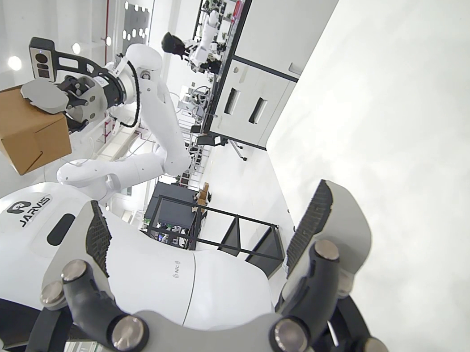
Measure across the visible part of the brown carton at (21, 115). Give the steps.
Real size ≈ 11.2 cm
Opposite edges: (6, 89), (48, 162)
Size in pixels = √((48 - 6)² + (162 - 89)²) = 84 px
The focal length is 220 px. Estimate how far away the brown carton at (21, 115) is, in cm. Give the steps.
Depth = focal length · real size / size in pixels = 220 · 11.2 / 84 = 29.3 cm
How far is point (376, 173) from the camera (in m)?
0.322
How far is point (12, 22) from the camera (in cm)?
372.8
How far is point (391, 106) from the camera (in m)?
0.320
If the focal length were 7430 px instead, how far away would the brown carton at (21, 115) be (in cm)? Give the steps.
Depth = focal length · real size / size in pixels = 7430 · 11.2 / 84 = 990.7 cm
